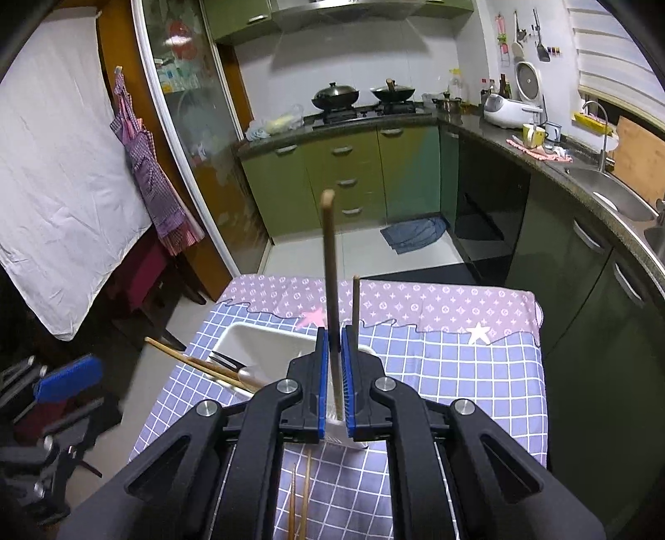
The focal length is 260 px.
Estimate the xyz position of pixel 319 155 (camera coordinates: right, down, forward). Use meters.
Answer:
(-0.066, -0.737, 1.464)

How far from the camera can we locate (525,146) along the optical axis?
2.197 feet

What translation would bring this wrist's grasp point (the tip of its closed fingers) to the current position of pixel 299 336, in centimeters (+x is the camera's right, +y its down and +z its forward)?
(-2.7, 1.6, 8.2)

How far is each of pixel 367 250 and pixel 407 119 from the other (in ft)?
2.977

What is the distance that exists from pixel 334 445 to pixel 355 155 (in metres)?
1.535

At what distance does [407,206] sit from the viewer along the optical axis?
171.0cm

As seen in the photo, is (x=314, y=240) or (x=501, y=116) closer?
(x=501, y=116)

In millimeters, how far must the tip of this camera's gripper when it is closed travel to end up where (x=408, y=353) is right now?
250

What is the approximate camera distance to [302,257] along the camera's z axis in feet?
5.867

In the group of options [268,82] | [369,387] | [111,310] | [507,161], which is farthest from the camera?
[268,82]

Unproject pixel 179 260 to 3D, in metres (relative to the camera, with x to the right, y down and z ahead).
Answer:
(-0.936, -0.085, 1.391)

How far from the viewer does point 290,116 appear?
1538 mm

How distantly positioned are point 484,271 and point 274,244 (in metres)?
1.501

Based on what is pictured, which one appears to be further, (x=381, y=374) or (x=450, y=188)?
(x=450, y=188)

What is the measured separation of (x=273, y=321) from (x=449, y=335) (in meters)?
0.293

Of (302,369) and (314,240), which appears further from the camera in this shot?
(314,240)

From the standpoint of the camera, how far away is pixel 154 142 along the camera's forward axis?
854mm

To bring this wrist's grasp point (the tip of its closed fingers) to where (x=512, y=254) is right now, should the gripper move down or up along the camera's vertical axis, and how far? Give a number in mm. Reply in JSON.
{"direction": "up", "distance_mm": 118}

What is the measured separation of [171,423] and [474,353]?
0.486 m

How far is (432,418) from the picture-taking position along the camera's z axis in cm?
6.7

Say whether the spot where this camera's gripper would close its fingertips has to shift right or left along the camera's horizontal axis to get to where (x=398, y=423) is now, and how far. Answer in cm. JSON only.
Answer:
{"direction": "right", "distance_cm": 1.8}

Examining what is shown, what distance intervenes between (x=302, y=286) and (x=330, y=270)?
39.2 cm

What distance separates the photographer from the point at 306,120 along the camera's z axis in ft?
5.442

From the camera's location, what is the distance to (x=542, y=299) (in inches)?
26.41

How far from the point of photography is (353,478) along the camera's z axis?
229 mm

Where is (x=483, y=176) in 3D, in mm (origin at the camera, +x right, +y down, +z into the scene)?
(701, -451, 964)

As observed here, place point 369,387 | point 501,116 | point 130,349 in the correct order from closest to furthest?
point 369,387, point 501,116, point 130,349
